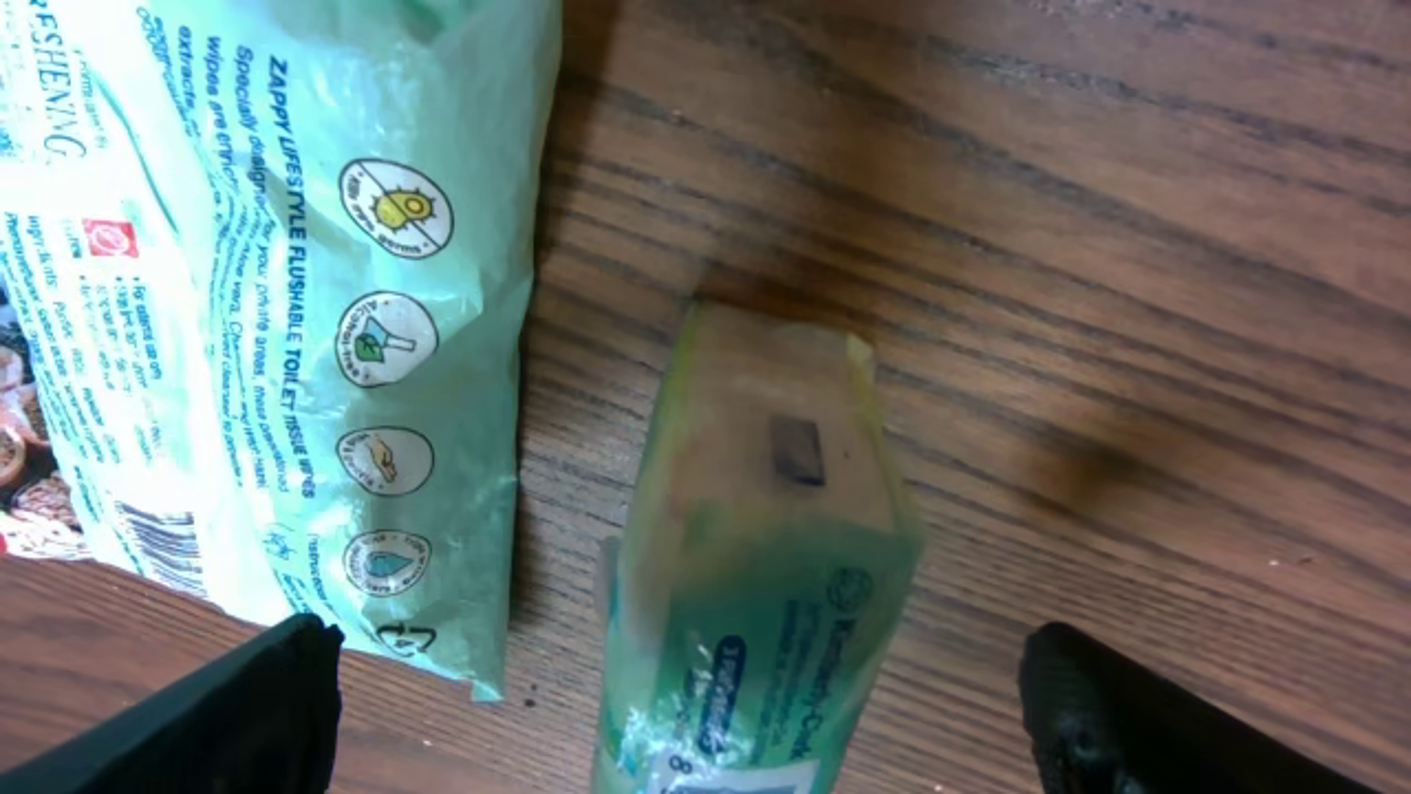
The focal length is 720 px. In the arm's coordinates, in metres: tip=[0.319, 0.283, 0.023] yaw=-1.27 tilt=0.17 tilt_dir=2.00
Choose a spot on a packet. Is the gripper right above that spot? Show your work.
Packet: pixel (772, 541)
Spot straight below the gripper: (728, 525)
Gap right in the image ≈ 0.010 m
Gap up in the image ≈ 0.035 m (measured parallel to the ground, though from here the point appears below the landing spot)
Image right, in the arm's axes = (cos(yaw), sin(yaw)) = (cos(-1.27), sin(-1.27)) = (0.296, -0.955)
Image up, in the arm's axes = (-sin(yaw), cos(yaw)) = (0.955, 0.296)
Move = gap right * image right + gap up * image up = 0.010 * (0.296, -0.955) + 0.035 * (0.955, 0.296) = (0.036, 0.001) m
Target = tip + move = (0.319, 0.283) + (0.036, 0.001) = (0.355, 0.284) m
Length of the move = sqrt(0.036^2 + 0.001^2) = 0.036 m
Lined up (within 0.02 m)? 0.036 >= 0.02, so no
